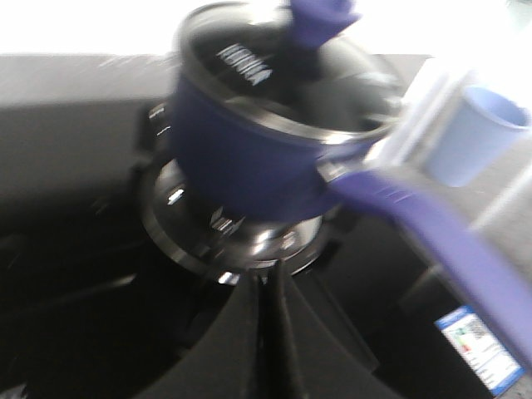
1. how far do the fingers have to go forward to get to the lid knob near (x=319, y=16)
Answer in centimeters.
16.7
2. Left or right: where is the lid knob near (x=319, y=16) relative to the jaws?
right
